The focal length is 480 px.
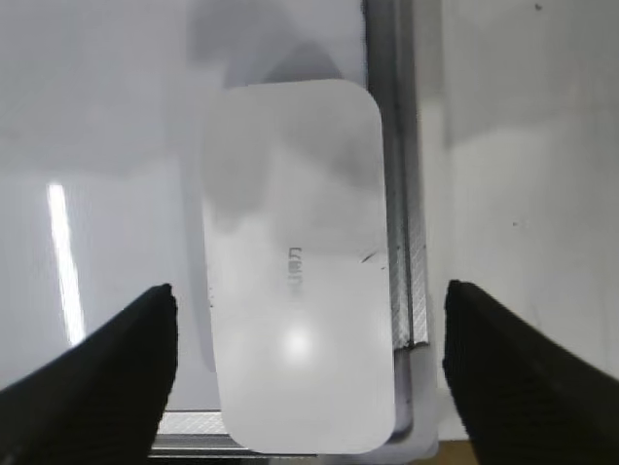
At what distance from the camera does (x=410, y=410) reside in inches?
7.56

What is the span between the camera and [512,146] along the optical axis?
186 mm

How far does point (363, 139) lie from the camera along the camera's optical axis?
0.155 meters

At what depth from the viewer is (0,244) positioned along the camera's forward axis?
0.205 meters

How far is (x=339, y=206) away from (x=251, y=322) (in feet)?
0.164

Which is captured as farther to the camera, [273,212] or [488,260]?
[488,260]

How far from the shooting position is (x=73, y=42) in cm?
18.8

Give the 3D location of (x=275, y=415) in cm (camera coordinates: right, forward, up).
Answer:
(-1.2, 17.2, -6.5)

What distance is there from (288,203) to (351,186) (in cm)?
2.2

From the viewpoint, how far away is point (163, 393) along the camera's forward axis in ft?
0.336

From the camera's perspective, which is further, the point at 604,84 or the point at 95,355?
the point at 604,84

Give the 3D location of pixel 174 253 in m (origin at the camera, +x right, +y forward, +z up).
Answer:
(-0.055, 0.198, -0.009)

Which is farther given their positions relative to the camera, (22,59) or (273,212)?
(22,59)

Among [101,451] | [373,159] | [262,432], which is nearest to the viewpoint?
[101,451]

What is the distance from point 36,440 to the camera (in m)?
0.063

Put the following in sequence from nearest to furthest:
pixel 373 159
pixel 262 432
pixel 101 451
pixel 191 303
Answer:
pixel 101 451
pixel 373 159
pixel 262 432
pixel 191 303

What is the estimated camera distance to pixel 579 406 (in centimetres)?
6.8

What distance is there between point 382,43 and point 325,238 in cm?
7.8

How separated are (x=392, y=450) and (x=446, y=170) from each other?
11.3cm

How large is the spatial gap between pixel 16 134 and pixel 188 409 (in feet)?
0.441

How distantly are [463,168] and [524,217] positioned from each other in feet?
0.102

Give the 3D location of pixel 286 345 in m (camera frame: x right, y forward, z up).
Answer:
(-0.008, 0.165, -0.039)

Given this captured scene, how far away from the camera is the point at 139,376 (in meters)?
0.091
